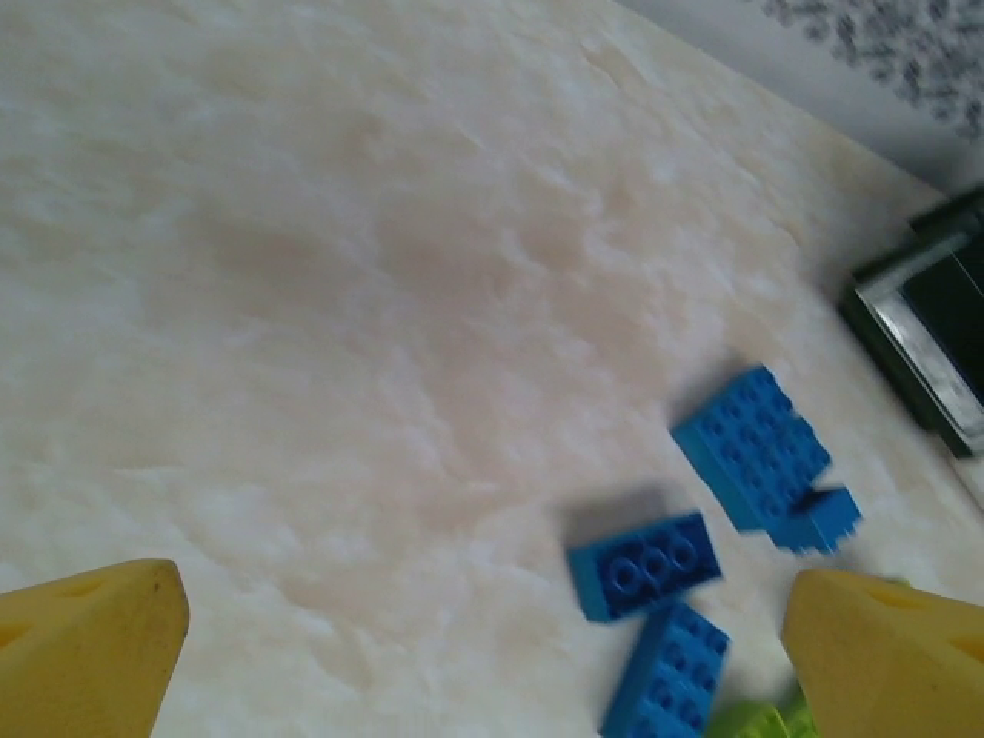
On the screen, which way vertically is the square lime green brick at (749,714) from the blue brick at (631,572)? Up or down?
Answer: down
Based on the image, should the gripper go right or left to steer clear of the square lime green brick at (749,714)?
Answer: left
The blue brick at (631,572) left of the hand? Return a boolean.
Answer: false
